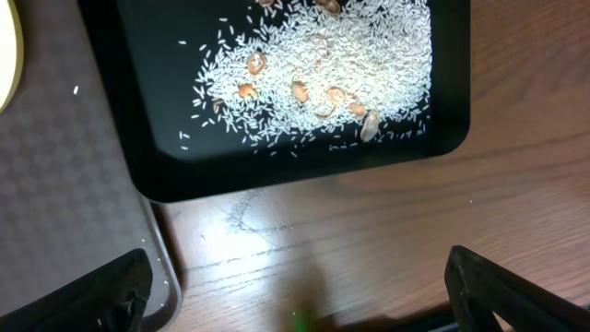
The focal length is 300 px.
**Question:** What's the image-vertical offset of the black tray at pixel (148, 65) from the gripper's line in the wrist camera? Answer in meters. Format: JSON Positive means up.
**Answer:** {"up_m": 0.044}

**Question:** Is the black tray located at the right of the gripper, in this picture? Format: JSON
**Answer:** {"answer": false}

